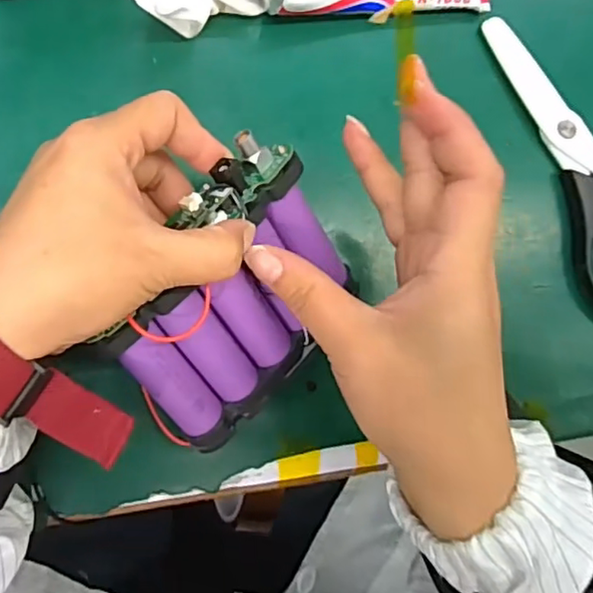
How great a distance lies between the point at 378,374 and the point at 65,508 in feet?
0.506

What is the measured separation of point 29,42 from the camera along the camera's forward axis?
263mm

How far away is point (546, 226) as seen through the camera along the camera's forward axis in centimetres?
36.5

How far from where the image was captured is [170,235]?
20.1cm

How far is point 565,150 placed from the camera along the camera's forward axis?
367 millimetres

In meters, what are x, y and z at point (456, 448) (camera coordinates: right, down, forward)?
(0.049, 0.049, 0.224)

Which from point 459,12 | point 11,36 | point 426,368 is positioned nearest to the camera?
point 426,368

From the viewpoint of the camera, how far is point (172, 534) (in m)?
0.468

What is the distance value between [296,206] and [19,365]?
5.39 inches

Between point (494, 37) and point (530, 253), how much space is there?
4.91 inches

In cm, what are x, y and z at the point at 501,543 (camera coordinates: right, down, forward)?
(6.4, 8.0, 23.4)

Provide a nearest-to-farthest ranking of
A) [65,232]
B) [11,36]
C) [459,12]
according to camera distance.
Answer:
[65,232], [11,36], [459,12]

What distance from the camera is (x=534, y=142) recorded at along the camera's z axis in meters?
0.364

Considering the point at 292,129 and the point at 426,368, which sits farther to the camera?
the point at 292,129

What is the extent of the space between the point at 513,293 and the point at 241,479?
0.178 metres

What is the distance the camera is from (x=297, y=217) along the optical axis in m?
0.265

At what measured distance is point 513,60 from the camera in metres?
0.361

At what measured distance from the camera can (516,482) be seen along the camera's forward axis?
0.244 metres

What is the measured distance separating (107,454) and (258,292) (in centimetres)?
9.2

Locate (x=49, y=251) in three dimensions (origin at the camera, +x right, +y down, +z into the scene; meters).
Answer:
(-0.081, -0.014, 0.178)

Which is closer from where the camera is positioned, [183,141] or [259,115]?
[183,141]

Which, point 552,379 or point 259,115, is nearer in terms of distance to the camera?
point 259,115

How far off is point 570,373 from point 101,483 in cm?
24.9
